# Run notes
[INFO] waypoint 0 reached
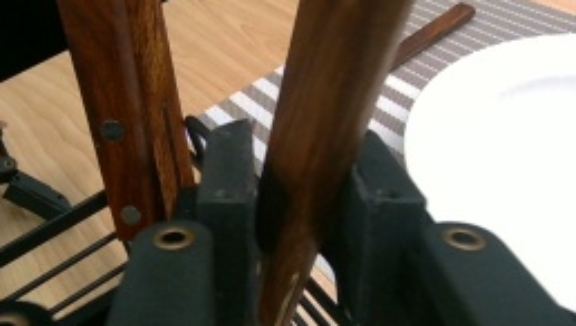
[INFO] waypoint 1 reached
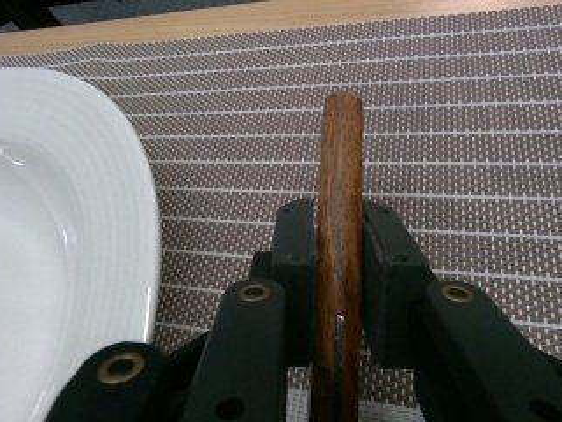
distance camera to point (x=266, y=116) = 153 mm
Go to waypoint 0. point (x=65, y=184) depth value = 323 mm
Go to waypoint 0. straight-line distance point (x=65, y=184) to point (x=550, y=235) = 291 mm
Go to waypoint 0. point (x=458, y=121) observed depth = 286 mm
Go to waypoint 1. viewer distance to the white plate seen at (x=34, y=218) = 148 mm
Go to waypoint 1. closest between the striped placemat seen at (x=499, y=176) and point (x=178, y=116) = The striped placemat seen at (x=499, y=176)
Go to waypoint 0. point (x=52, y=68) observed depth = 425 mm
